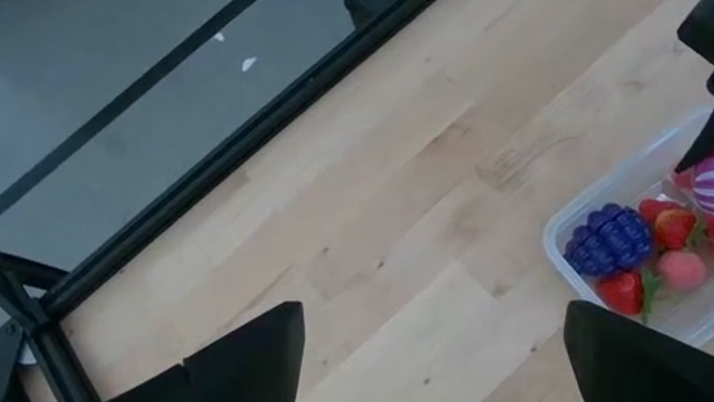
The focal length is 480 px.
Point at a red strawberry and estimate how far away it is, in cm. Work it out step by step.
Pixel: (674, 225)
Edge pixels: (664, 245), (683, 208)
Apparent size = √((683 - 664)² + (245 - 208)²) = 42 px
Actual size ≈ 2.9 cm
Distance = focal length × actual size / apparent size = 480 × 2.9 / 42 = 33.1 cm
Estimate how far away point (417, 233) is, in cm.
40.8
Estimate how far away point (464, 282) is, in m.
0.39
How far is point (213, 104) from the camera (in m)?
1.54
